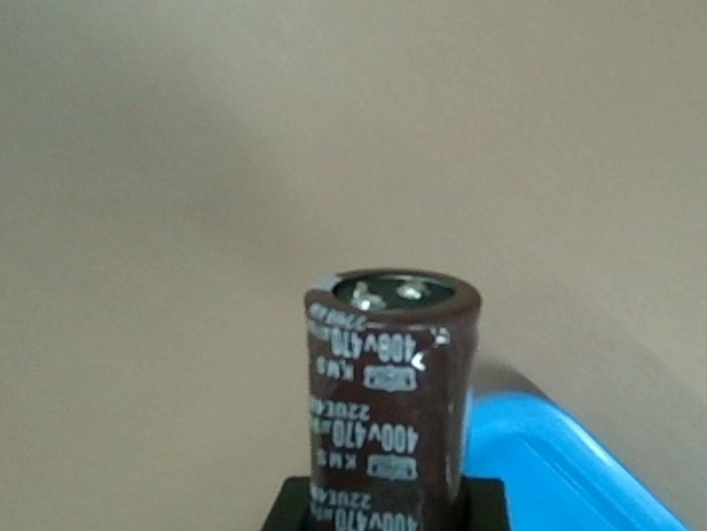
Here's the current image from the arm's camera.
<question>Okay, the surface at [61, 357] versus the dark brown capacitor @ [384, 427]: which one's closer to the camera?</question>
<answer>The dark brown capacitor @ [384, 427].</answer>
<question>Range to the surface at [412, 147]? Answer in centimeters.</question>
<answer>32.9cm.</answer>
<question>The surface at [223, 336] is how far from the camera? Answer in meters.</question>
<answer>0.343m.</answer>
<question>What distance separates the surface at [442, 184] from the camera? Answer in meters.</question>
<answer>0.329m.</answer>
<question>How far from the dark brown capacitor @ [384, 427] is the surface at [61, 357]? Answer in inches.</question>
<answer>10.2in.</answer>
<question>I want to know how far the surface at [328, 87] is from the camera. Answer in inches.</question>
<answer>13.0in.</answer>
